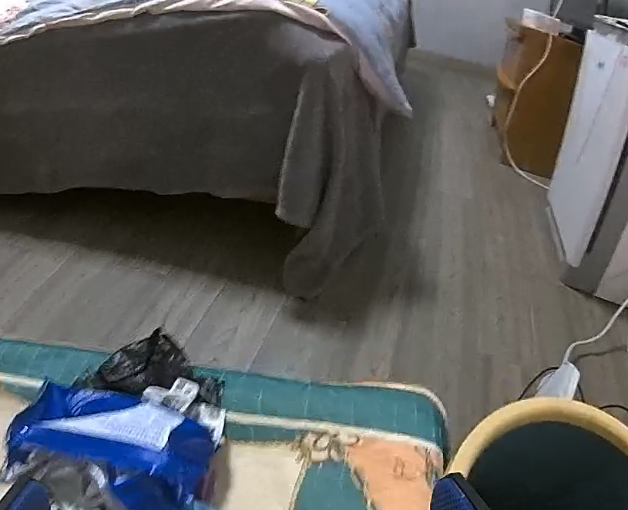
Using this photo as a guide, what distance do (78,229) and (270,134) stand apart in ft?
1.788

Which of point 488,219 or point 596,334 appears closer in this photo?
point 596,334

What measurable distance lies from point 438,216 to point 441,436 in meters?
0.849

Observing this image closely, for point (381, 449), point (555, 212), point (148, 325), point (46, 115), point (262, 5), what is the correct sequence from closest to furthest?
1. point (381, 449)
2. point (262, 5)
3. point (148, 325)
4. point (46, 115)
5. point (555, 212)

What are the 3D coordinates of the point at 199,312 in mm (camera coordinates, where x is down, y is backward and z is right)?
(99, -809, -200)

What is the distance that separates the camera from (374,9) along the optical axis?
0.858m

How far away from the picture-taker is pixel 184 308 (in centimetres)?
81.1

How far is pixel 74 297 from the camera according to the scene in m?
0.816

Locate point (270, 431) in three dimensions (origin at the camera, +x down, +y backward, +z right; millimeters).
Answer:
(139, -355, -33)

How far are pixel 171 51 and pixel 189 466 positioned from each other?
720mm

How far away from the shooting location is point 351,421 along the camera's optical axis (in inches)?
14.39

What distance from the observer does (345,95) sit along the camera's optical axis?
2.395ft

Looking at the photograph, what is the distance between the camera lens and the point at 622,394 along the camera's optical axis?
738 mm

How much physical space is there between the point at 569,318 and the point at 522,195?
1.822 ft

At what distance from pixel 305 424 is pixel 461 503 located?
0.939ft

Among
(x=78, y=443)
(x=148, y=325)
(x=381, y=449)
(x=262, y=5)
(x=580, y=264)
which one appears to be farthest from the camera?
(x=580, y=264)

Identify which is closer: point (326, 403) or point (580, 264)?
point (326, 403)

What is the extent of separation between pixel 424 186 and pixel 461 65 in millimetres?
2109

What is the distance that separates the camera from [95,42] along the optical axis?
782mm

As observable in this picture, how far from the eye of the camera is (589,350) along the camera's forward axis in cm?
82.5

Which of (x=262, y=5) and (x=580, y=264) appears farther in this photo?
(x=580, y=264)

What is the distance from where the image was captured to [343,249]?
0.914 metres

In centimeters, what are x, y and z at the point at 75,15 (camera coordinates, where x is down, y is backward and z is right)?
(-50.5, -77.6, -43.9)
